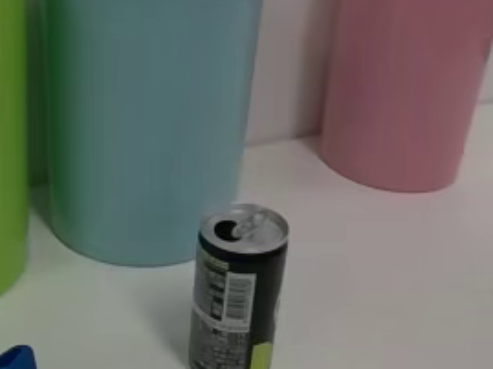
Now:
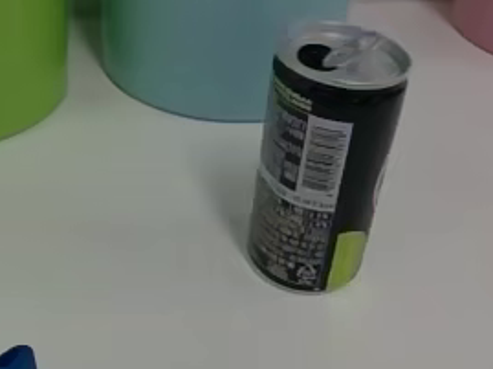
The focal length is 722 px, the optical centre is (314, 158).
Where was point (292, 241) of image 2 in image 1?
[221, 355]
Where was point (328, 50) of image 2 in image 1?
[234, 224]
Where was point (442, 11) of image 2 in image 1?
[313, 147]
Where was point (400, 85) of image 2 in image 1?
[284, 244]
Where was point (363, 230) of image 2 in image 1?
[270, 340]
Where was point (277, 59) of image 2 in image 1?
[201, 235]
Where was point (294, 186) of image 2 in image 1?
[220, 318]
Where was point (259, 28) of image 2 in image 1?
[177, 196]
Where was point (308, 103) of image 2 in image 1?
[226, 265]
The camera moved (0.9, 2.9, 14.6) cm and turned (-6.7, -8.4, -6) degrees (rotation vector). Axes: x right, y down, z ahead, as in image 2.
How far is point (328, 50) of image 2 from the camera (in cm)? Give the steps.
Same point in image 1: (234, 224)
Lens distortion: small
Without the rotation = (234, 224) rotated by (6.7, 8.4, 6) degrees = (338, 136)
Disparity in y = 136 - 50 = 86 px
Pixels from centre = 136 - 158 = -22 px
Depth = (focal length * move down - pixels from centre * move ahead) / disparity = (722 * 2.9 - (-22) * 14.6) / 86 = (2093.8 - (-321.2)) / 86 = 2415 / 86 = 28.1 cm
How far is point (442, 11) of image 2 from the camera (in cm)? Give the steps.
Same point in image 1: (313, 147)
Lens distortion: small
Without the rotation = (313, 147) rotated by (6.7, 8.4, 6) degrees = (426, 67)
Disparity in y = 67 - 11 = 56 px
Pixels from centre = 67 - 158 = -91 px
Depth = (focal length * move down - pixels from centre * move ahead) / disparity = (722 * 2.9 - (-91) * 14.6) / 56 = (2093.8 - (-1328.6)) / 56 = 3422.4 / 56 = 61.1 cm
